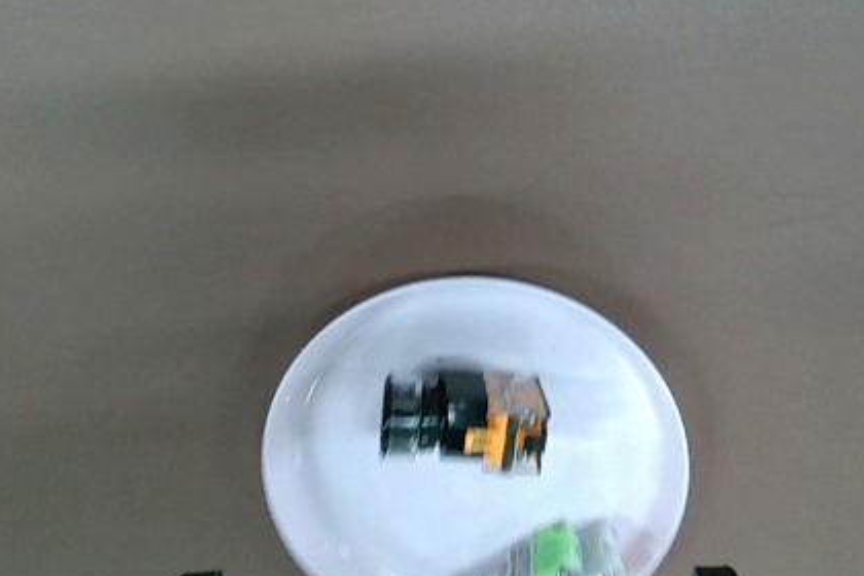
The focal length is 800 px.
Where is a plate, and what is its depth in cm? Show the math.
Location: (389, 535)
Edge pixels: (266, 496), (679, 421)
Apparent size = √((679 - 266)² + (496 - 421)²) = 420 px
True size ≈ 18.4 cm
Depth = focal length × true size / apparent size = 800 × 18.4 / 420 = 35.0 cm
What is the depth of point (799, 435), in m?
0.355
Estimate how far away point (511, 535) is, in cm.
37.4
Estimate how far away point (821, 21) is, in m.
0.296
